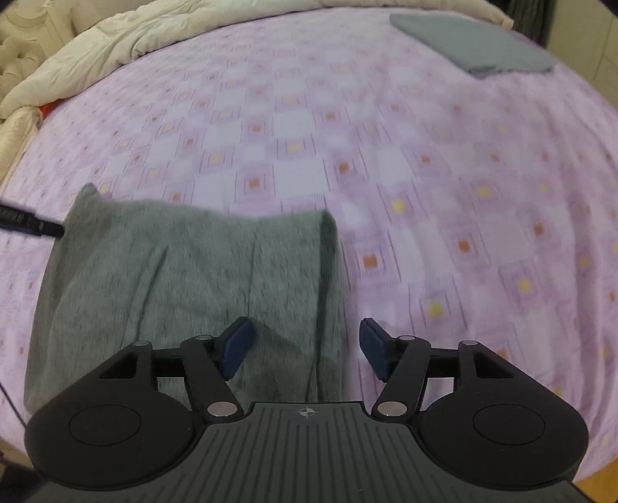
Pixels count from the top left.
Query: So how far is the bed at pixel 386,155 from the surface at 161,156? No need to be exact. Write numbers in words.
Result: twenty-six centimetres
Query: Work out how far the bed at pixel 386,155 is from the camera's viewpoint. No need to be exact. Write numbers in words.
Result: twenty-five centimetres
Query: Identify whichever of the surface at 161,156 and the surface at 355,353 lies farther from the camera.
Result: the surface at 161,156
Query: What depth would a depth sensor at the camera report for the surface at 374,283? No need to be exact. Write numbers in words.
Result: twenty centimetres
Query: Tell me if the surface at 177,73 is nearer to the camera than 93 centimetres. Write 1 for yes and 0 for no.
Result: 1
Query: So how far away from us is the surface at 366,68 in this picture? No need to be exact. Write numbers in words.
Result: thirty-four centimetres
